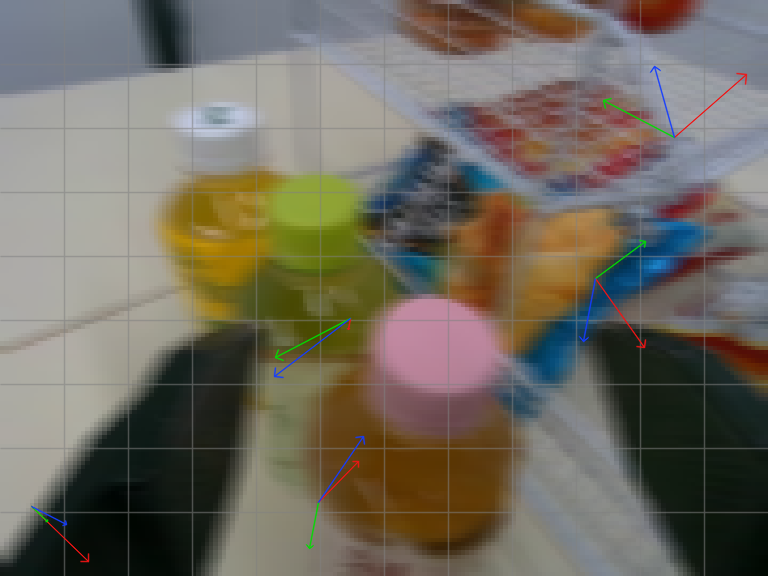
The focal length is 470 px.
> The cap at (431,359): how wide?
2.7 cm.
